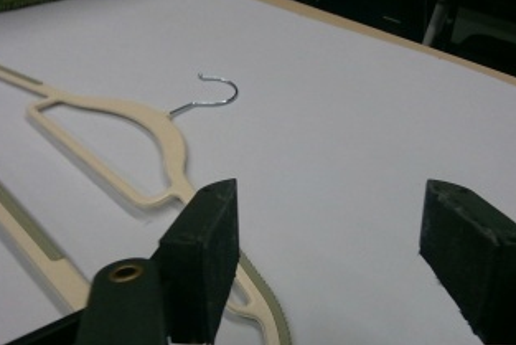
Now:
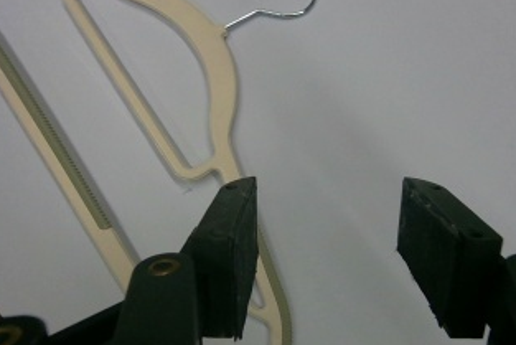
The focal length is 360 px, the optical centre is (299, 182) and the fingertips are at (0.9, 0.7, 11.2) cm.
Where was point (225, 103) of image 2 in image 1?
[176, 154]
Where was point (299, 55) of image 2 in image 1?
[233, 123]
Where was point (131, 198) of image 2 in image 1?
[86, 233]
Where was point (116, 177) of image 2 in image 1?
[70, 218]
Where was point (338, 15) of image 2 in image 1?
[257, 101]
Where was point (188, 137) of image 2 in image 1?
[143, 182]
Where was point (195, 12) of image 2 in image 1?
[142, 108]
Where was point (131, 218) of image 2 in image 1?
[86, 251]
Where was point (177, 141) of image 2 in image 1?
[133, 184]
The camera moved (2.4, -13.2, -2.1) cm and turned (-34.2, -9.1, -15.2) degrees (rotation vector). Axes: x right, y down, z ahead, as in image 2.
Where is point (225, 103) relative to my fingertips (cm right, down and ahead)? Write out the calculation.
Same point in image 1: (176, 154)
Lens distortion: small
With the camera's turn undone = (176, 154) rotated by (34.2, 9.1, 15.2) degrees = (260, -132)
Shift in y = -132 − 103 = -235 px
Pixels from centre = -132 − 182 = -314 px
Depth = (focal length × move down − pixels from centre × move ahead) / shift = (360 × (-13.2) − (-314) × (-2.1)) / (-235) = (-4752 − 659.4) / (-235) = -5411.4 / (-235) = 23.0 cm
Right of the camera = (x − centre x) × depth / focal length = (225 − 299) × 23.0 / 360 = -4.7 cm
Down from the camera = (y − centre y) × depth / focal length = (103 − 182) × 23.0 / 360 = -5.0 cm
From the fingertips = (right, down, depth) − fingertips = (-4.7, -5.0, 23.0) − (0.9, 0.7, 11.2) = (-5.6, -5.7, 11.8) cm
Would the fingertips close on that exact spot? no
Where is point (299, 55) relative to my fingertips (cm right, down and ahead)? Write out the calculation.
Same point in image 1: (233, 123)
Lens distortion: small
With the camera's turn undone = (233, 123) rotated by (34.2, 9.1, 15.2) degrees = (339, -169)
Shift in y = -169 − 55 = -224 px
Pixels from centre = -169 − 182 = -351 px
Depth = (focal length × move down − pixels from centre × move ahead) / shift = (360 × (-13.2) − (-351) × (-2.1)) / (-224) = (-4752 − 737.1) / (-224) = -5489.1 / (-224) = 24.5 cm
Right of the camera = (x − centre x) × depth / focal length = (299 − 299) × 24.5 / 360 = 0.0 cm
Down from the camera = (y − centre y) × depth / focal length = (55 − 182) × 24.5 / 360 = -8.6 cm
From the fingertips = (right, down, depth) − fingertips = (0.0, -8.6, 24.5) − (0.9, 0.7, 11.2) = (-0.9, -9.3, 13.3) cm
Would the fingertips close on that exact spot? no
